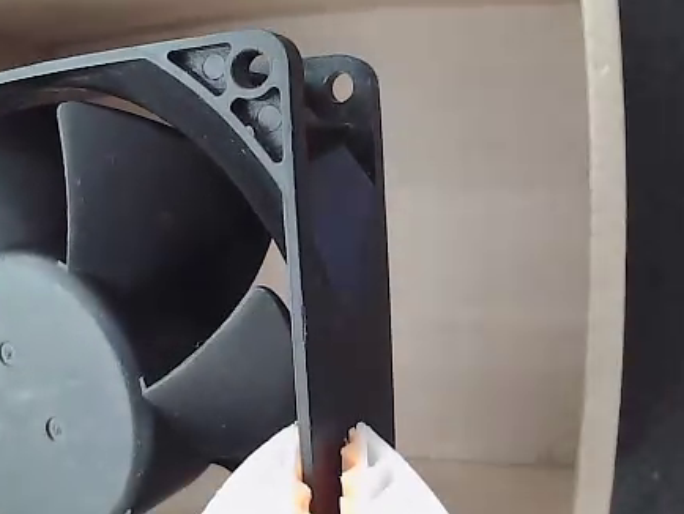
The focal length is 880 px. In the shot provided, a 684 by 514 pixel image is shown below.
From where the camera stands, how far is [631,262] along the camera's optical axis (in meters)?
0.213

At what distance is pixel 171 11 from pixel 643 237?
0.140 metres

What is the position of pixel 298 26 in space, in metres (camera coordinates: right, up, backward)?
(-0.012, 0.065, -0.235)

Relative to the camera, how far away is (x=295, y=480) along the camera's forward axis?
0.126 m

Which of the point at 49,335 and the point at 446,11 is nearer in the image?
the point at 49,335

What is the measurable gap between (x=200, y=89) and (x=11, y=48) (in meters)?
0.140

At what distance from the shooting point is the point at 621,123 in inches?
5.05

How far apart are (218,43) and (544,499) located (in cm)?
13.1

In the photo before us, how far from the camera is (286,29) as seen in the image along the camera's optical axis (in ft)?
0.777

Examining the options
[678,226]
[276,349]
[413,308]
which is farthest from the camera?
[413,308]

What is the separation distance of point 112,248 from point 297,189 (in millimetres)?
38

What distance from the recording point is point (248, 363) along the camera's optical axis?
5.49 inches

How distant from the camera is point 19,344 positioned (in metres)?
0.144

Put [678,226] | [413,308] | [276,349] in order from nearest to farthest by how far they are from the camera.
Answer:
[276,349], [678,226], [413,308]

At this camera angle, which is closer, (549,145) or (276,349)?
(276,349)

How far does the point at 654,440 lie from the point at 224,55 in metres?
0.154

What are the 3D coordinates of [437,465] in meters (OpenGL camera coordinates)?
(0.025, -0.055, -0.224)

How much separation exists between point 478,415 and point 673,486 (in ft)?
0.192

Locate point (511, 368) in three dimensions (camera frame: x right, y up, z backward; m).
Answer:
(0.044, -0.029, -0.222)

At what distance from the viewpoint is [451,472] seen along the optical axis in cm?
21.9

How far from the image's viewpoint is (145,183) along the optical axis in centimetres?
14.4

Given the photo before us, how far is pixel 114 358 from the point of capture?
0.455 feet

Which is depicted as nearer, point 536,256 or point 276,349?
point 276,349
